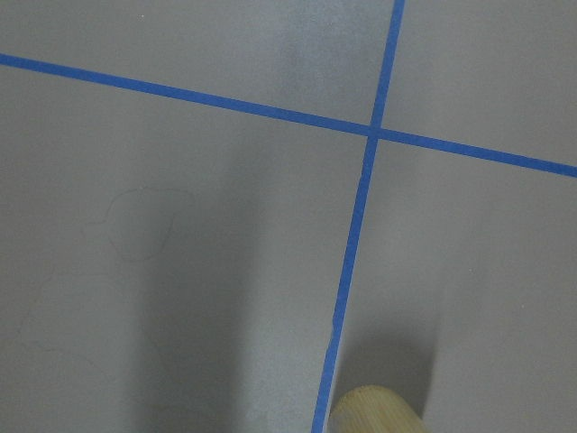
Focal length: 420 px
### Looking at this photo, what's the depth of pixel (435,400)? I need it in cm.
37.9

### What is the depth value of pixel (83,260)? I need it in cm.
38.4

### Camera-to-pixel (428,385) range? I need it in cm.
37.9

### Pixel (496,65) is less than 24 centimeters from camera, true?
No

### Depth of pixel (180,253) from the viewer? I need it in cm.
38.4

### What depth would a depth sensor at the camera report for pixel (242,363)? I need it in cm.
37.9

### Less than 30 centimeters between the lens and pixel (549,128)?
No

